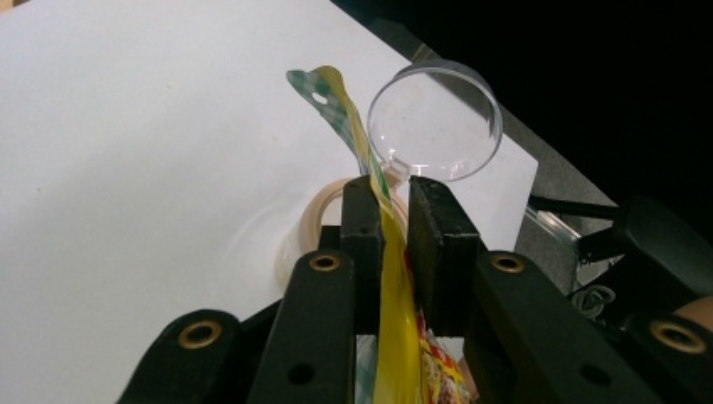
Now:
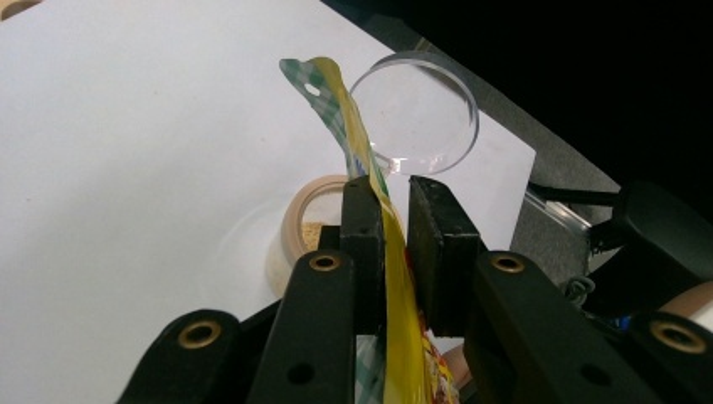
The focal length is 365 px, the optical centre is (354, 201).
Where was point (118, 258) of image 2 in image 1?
[128, 253]
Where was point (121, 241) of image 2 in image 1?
[132, 236]
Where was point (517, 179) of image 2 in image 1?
[520, 188]
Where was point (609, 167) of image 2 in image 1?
[601, 180]
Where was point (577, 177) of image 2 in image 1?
[568, 189]
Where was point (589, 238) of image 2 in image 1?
[578, 249]
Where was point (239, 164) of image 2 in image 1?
[250, 163]
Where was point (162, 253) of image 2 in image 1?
[172, 249]
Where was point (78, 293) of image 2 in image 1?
[87, 287]
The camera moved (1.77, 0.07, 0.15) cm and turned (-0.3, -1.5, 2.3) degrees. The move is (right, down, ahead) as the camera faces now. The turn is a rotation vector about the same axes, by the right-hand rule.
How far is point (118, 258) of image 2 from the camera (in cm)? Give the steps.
Match in image 1: (128, 253)
Lens distortion: small
Corrected for the turn = (128, 253) rotated by (0.3, 1.5, -2.3) degrees = (143, 259)
Parallax in x = 143 - 118 = 25 px
Pixels from centre = 143 - 354 = -211 px
Depth = (focal length × move right - pixels from centre × move ahead) / parallax = (365 × 1.77 - (-211) × 0.15) / 25 = (646.05 - (-31.65)) / 25 = 677.7 / 25 = 27.1 cm
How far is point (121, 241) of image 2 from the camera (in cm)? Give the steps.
Match in image 1: (132, 236)
Lens distortion: small
Corrected for the turn = (132, 236) rotated by (0.3, 1.5, -2.3) degrees = (147, 242)
Parallax in x = 147 - 121 = 26 px
Pixels from centre = 147 - 354 = -207 px
Depth = (focal length × move right - pixels from centre × move ahead) / parallax = (365 × 1.77 - (-207) × 0.15) / 26 = (646.05 - (-31.05)) / 26 = 677.1 / 26 = 26.0 cm
